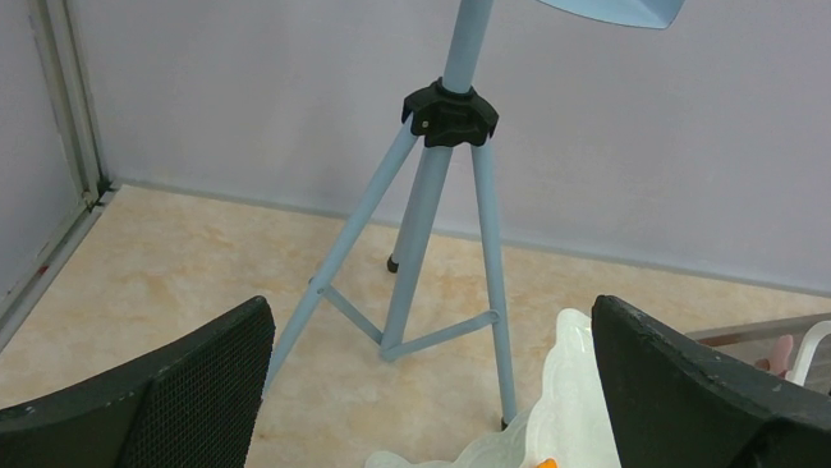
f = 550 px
How far across, left or right, is the tripod from the jaws?

About 1 cm to the right, I think.

How much does the wrist need to advance for the fingertips to be even with the tripod?

20 cm from the fingertips.

